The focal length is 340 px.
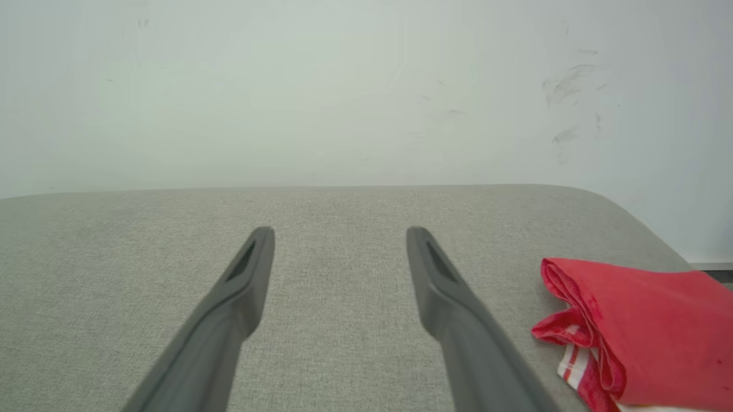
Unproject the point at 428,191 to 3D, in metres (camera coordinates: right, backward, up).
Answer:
(0.089, -0.498, 0.021)

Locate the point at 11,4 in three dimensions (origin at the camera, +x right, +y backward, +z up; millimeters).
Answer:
(-648, -530, 373)

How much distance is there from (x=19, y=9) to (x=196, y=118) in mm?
369

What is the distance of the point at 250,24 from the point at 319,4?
0.123m

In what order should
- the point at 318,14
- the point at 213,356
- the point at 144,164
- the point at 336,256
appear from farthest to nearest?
the point at 144,164
the point at 318,14
the point at 336,256
the point at 213,356

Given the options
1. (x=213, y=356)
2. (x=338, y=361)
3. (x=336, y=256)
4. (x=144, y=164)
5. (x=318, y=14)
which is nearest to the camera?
(x=213, y=356)

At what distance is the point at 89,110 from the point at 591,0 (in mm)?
925

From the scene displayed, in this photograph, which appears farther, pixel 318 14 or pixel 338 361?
pixel 318 14

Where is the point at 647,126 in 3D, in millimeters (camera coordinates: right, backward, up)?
(511, -639, 146)

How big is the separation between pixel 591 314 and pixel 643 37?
1.862ft

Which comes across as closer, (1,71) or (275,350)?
(275,350)

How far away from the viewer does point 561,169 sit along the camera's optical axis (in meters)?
0.679

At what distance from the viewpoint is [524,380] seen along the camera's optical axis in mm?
61

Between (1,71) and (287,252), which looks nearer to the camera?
(287,252)

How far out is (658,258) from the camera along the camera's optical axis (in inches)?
14.54

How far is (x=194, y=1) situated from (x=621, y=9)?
696mm

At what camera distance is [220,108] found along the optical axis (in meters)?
0.622

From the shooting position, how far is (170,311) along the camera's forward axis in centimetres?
28.3

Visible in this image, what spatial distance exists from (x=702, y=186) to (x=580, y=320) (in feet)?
2.242

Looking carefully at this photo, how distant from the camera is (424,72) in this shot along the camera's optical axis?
0.598m

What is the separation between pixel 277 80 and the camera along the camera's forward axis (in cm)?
60.0

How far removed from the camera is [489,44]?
579 mm

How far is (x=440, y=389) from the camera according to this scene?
23.2cm
